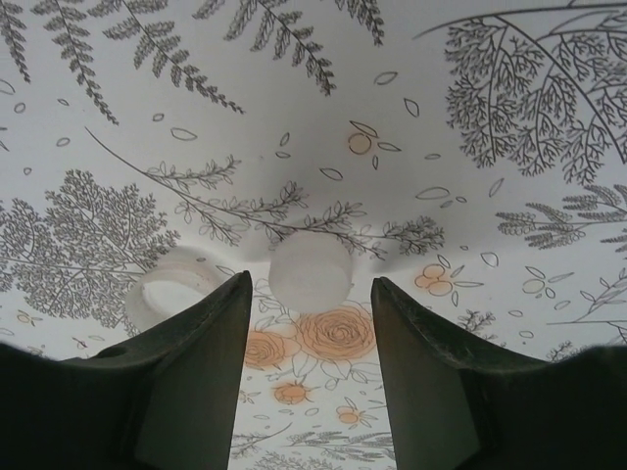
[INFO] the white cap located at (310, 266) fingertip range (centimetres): 1
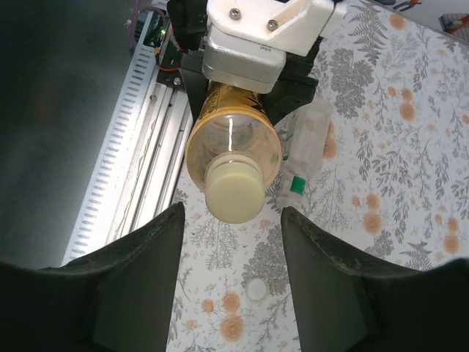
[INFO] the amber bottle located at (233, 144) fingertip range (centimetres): 4
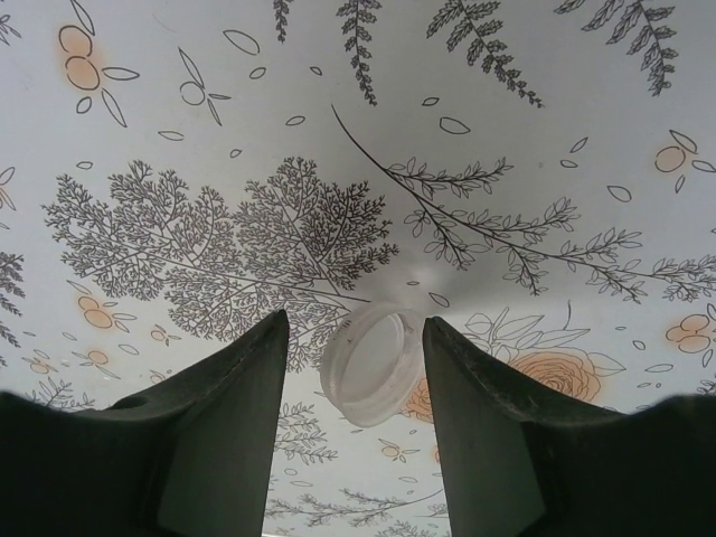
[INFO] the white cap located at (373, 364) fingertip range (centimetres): 2
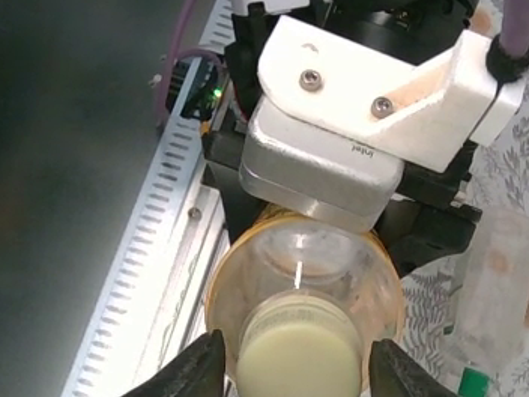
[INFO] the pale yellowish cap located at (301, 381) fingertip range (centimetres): 1
